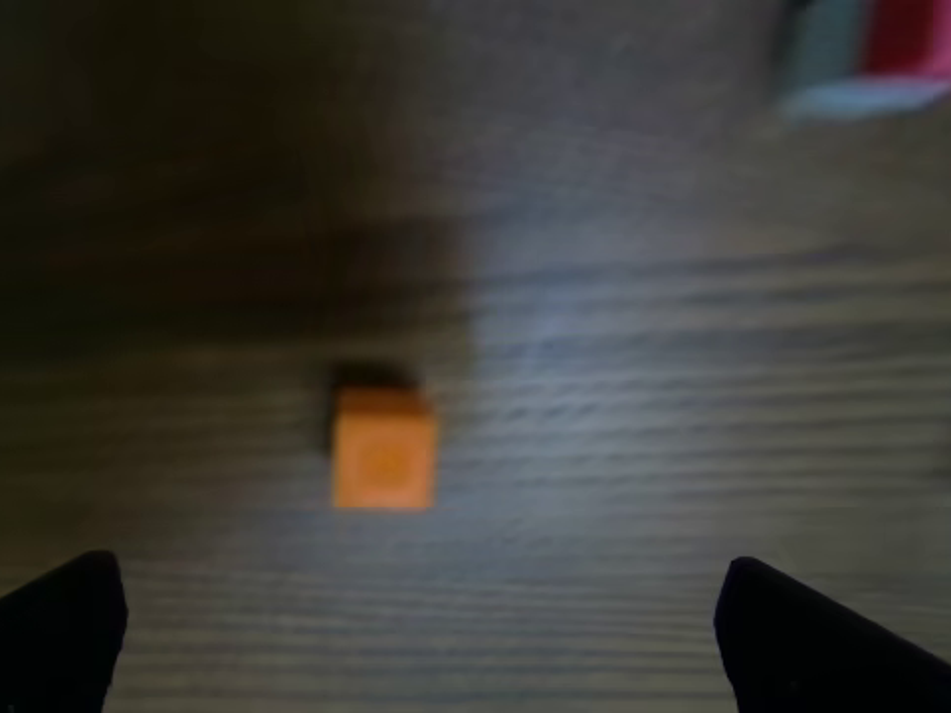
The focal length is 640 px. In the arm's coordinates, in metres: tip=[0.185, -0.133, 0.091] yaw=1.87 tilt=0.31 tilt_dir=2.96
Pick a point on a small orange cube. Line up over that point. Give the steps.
Small orange cube: pixel (383, 424)
Going straight down, the gripper lands at: (377, 433)
Gap right in the picture: about 0.002 m
Gap up in the picture: about 0.003 m
Picture right, in the arm's axes = (cos(yaw), sin(yaw)) = (cos(1.87), sin(1.87)) = (-0.295, 0.956)
Picture up, in the arm's axes = (-sin(yaw), cos(yaw)) = (-0.956, -0.295)
Move = gap right * picture right + gap up * picture up = 0.002 * (-0.295, 0.956) + 0.003 * (-0.956, -0.295) = (-0.003, 0.001) m
Goal = tip + move = (0.185, -0.133) + (-0.003, 0.001) = (0.182, -0.132) m
Distance to move = sqrt((-0.003)^2 + 0.001^2) = 0.003 m
Lined up to begin with (within 0.02 m)? 0.003 < 0.02, so yes
